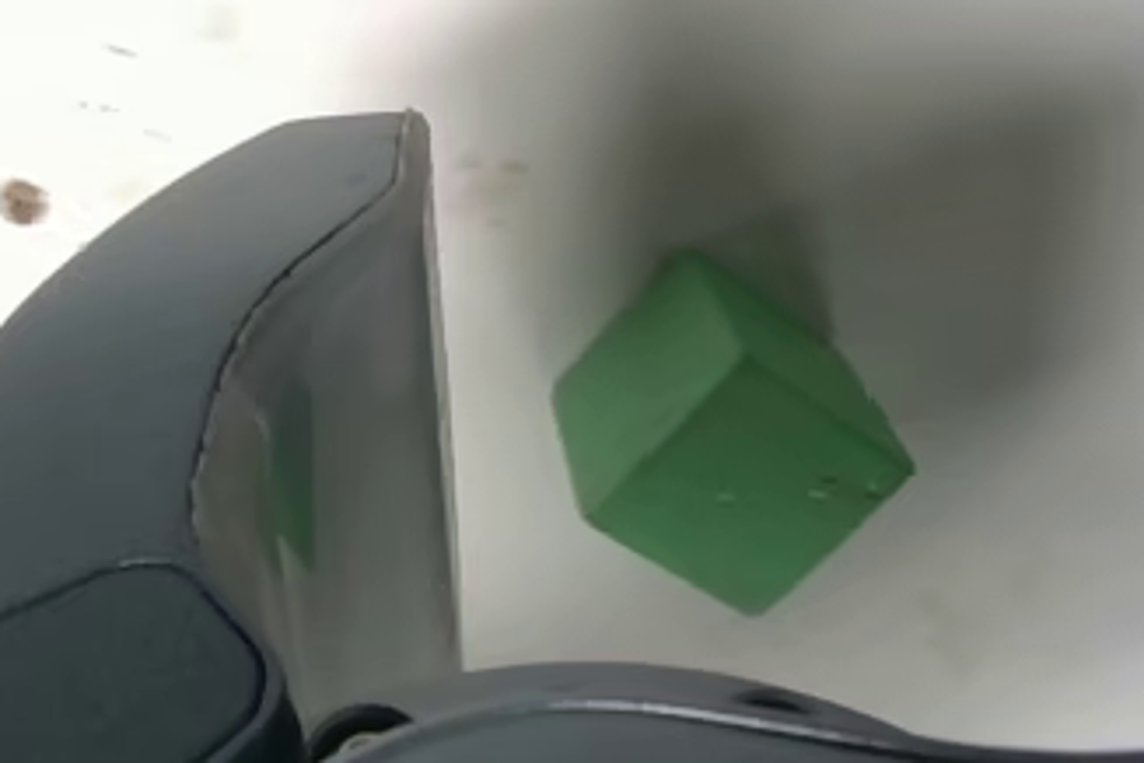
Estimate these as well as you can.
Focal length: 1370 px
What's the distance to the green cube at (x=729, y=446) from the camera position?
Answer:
Looks like 21.9 cm.
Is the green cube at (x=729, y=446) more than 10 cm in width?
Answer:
no
